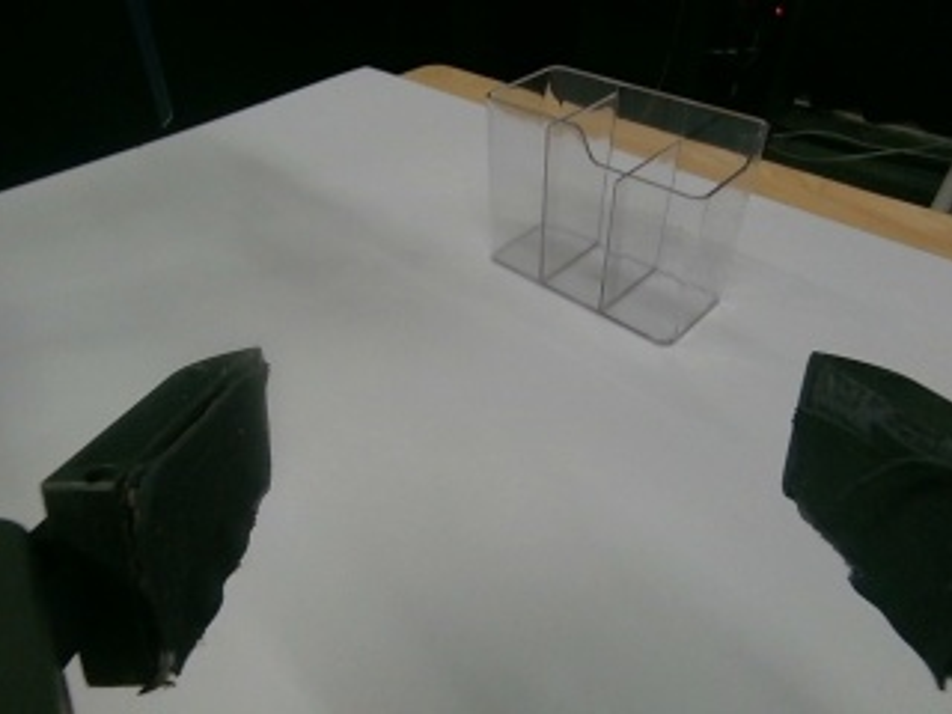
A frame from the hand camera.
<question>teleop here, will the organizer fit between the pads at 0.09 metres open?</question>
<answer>no</answer>
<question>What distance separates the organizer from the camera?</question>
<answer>About 0.338 metres from the camera.</answer>
